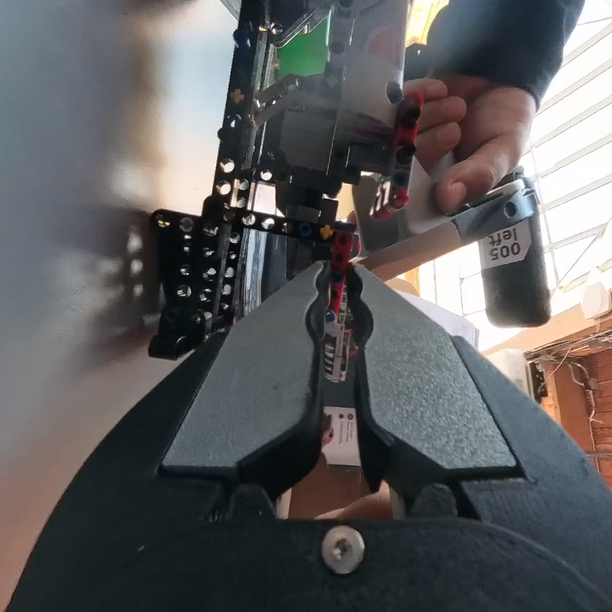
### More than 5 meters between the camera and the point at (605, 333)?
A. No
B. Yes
A

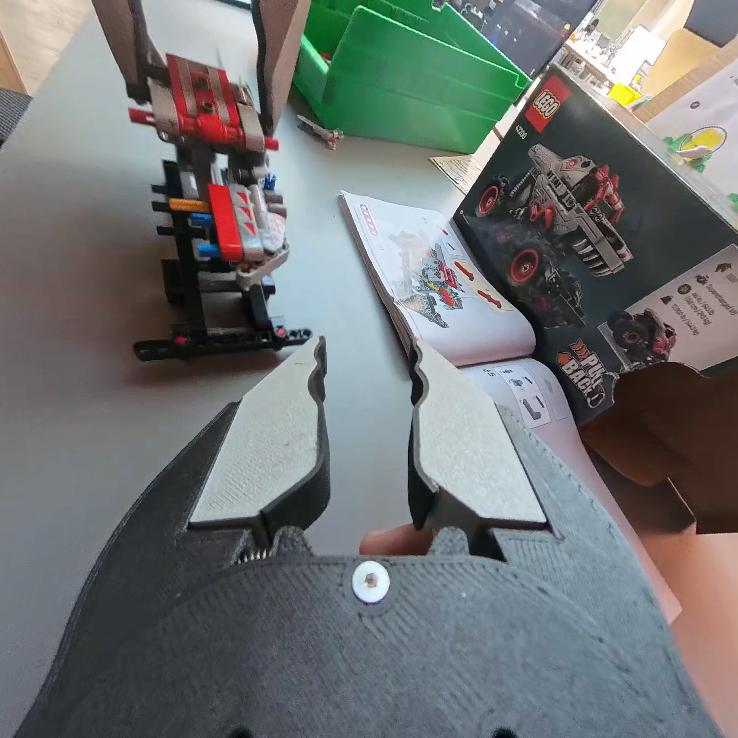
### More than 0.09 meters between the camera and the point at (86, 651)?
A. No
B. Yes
A

